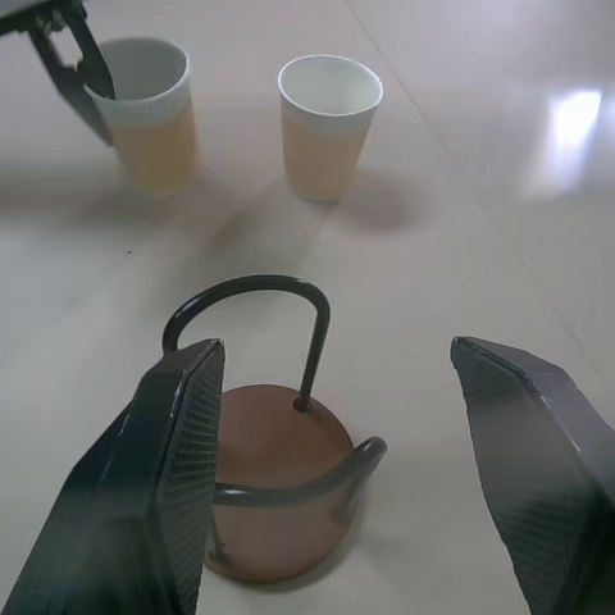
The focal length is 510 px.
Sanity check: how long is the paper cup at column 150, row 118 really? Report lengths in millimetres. 105
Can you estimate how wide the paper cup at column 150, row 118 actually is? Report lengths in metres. 0.058
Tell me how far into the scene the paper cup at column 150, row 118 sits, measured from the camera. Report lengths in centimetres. 31.7
